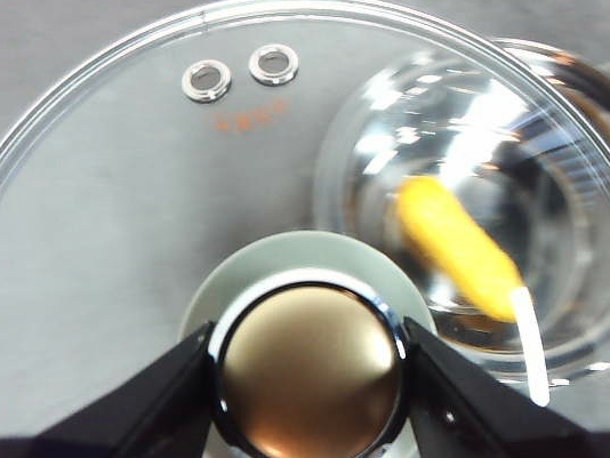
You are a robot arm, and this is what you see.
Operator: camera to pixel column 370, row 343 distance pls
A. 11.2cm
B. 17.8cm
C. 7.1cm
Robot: A
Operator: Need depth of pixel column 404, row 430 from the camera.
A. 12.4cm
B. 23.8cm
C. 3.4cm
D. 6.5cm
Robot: A
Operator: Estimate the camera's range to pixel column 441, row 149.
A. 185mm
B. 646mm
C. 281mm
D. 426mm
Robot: D
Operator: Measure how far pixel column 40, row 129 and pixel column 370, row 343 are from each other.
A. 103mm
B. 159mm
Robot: B
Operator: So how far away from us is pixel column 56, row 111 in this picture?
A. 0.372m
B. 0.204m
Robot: B
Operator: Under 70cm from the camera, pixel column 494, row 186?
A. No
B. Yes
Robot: B
